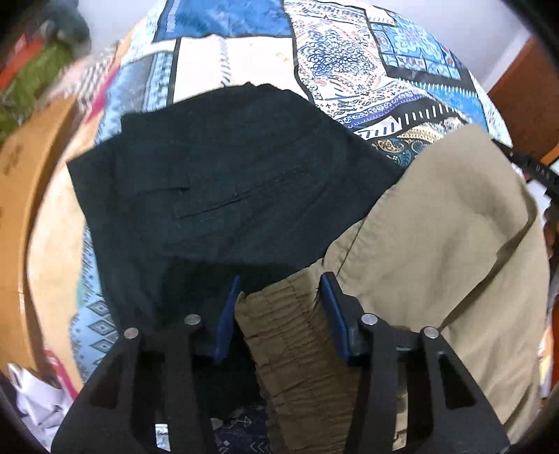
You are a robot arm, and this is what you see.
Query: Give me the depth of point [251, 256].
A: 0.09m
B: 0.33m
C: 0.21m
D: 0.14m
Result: D
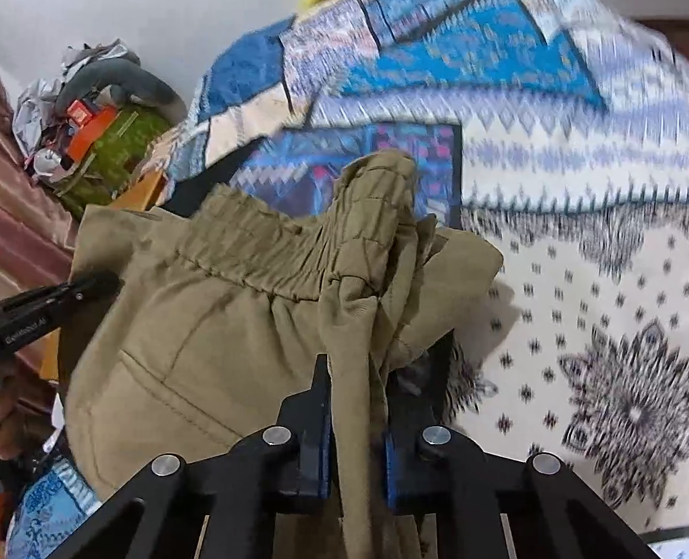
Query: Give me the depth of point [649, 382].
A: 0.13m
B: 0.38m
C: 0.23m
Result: A
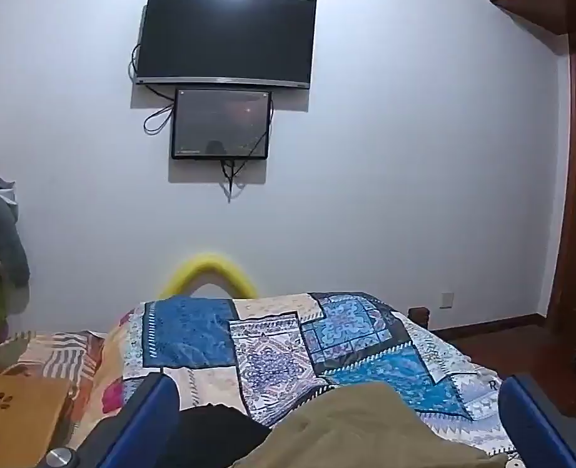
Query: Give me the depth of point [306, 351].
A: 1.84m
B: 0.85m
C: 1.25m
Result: B
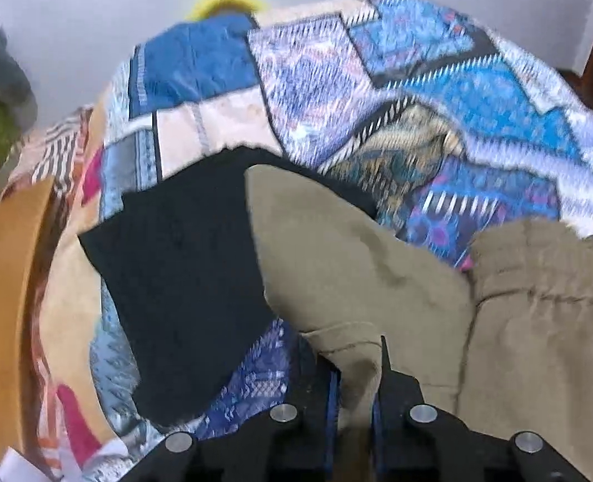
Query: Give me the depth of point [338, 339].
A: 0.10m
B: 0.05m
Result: A
